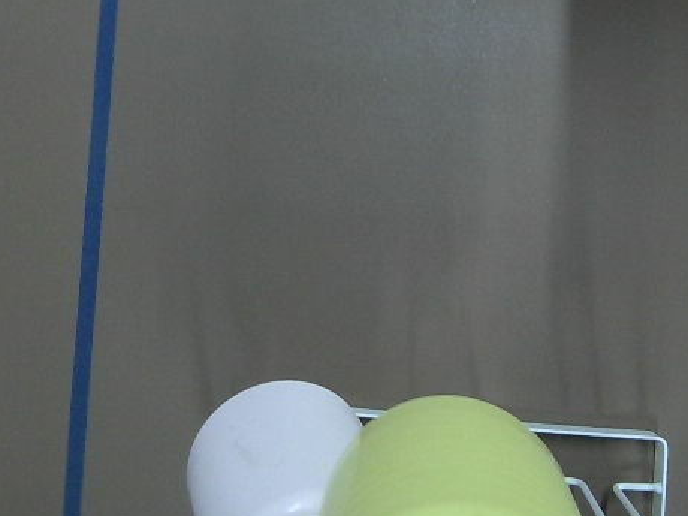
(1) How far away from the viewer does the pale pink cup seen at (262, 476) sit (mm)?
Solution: 229 mm
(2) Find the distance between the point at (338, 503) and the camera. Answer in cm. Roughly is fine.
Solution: 15 cm
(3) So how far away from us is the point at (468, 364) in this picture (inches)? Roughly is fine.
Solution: 14 in
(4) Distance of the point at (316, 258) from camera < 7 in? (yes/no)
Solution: no
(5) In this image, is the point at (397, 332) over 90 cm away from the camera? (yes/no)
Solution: no
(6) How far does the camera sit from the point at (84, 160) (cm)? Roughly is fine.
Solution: 39 cm
